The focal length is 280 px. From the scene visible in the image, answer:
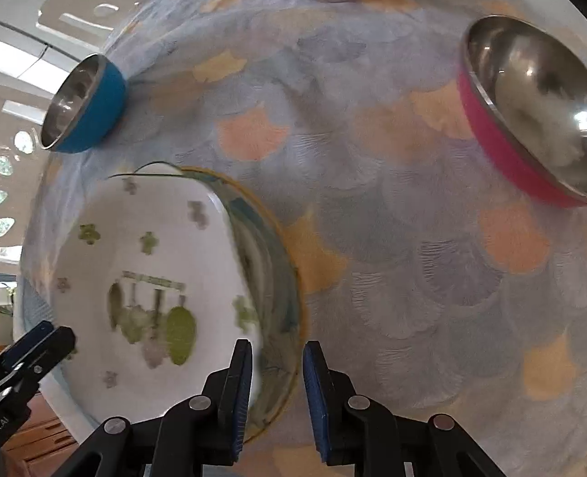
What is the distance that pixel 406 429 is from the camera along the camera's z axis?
6.3 centimetres

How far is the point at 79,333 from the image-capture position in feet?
0.500

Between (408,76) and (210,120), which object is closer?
(408,76)

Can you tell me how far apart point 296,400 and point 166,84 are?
267 millimetres

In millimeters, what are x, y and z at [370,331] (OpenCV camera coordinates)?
(39, 46, 134)

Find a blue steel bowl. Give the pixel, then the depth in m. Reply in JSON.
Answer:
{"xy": [86, 105], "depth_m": 0.174}

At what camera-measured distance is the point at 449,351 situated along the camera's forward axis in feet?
0.391

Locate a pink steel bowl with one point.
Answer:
[543,109]

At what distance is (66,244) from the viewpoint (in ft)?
0.483

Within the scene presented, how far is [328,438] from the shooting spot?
61 mm

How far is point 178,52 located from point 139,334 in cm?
25.0

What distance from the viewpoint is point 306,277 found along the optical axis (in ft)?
0.485

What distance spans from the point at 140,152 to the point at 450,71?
237 millimetres

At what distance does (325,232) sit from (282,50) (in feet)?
0.456

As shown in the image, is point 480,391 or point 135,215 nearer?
point 480,391

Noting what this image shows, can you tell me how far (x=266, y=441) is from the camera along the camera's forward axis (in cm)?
14.1

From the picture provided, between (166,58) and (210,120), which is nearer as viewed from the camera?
(210,120)

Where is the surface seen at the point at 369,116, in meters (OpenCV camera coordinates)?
(0.044, -0.070, 0.148)

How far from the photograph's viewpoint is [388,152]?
0.143 m
